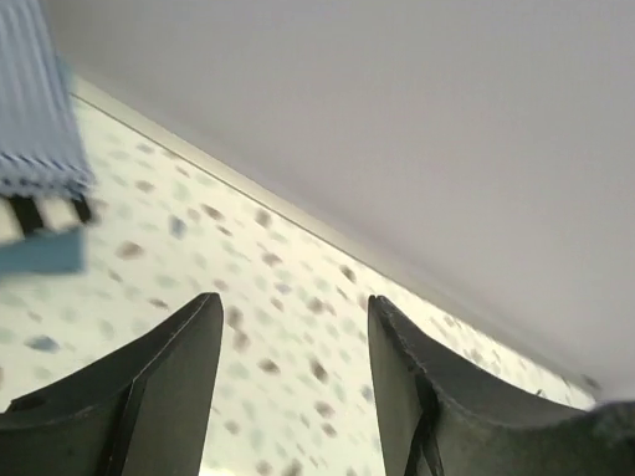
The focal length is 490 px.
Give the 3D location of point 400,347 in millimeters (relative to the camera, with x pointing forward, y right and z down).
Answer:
(100, 17, 22)

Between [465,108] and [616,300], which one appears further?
[616,300]

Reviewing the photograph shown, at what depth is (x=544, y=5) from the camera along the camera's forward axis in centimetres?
33.2

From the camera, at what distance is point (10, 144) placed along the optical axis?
1.034ft

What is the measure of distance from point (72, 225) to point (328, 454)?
324 mm

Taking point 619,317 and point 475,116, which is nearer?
point 475,116

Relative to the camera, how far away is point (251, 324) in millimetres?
484

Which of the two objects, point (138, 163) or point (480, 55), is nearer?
point (480, 55)

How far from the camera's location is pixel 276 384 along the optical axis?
0.480 meters

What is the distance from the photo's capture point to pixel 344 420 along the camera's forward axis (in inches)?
20.32

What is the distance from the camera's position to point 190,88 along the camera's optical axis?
1.500ft

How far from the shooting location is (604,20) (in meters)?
0.333

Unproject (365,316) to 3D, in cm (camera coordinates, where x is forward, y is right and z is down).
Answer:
(58.5, 5.8, 9.4)

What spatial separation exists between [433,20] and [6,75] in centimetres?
30.4

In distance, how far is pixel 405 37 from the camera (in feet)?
1.225

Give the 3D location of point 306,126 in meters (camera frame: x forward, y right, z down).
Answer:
(0.474, -0.011, -0.110)

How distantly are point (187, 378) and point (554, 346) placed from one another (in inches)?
32.60

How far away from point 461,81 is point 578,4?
0.324 feet

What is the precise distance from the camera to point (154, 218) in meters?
0.457

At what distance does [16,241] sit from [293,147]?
10.48 inches

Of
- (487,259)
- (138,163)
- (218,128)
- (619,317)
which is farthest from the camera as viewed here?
(619,317)

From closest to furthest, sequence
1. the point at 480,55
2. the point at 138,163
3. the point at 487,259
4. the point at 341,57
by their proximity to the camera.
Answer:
the point at 480,55 < the point at 341,57 < the point at 138,163 < the point at 487,259

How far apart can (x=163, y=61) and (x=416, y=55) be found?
8.91 inches
